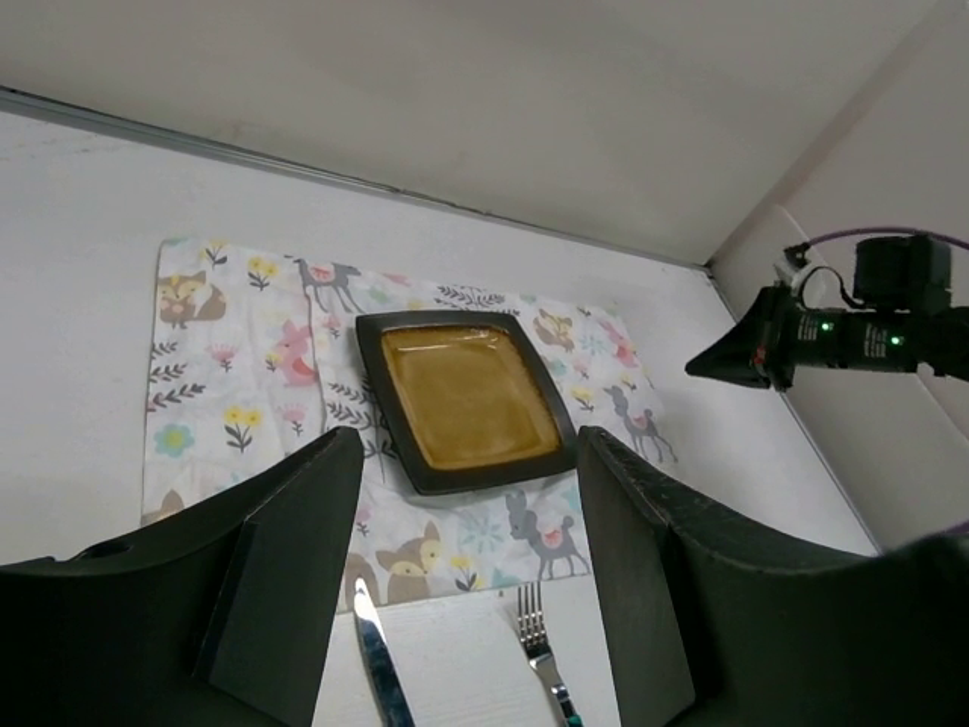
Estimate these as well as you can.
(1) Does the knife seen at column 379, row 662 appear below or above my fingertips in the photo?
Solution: In the photo, the knife seen at column 379, row 662 is below the fingertips.
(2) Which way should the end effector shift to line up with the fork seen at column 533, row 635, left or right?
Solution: Should be right.
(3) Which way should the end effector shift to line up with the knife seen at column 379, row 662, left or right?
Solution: Should be left.
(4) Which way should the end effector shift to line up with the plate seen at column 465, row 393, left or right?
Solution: Should be left.
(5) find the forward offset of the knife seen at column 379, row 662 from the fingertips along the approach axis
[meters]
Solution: 0.016 meters along the approach axis.
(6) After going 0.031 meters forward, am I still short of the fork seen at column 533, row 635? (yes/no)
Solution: Yes.
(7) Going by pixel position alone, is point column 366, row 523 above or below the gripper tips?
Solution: Point column 366, row 523 appears below the gripper tips in the picture.
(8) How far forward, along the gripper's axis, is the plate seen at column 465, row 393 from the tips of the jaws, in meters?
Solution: Approx. 0.269 meters.
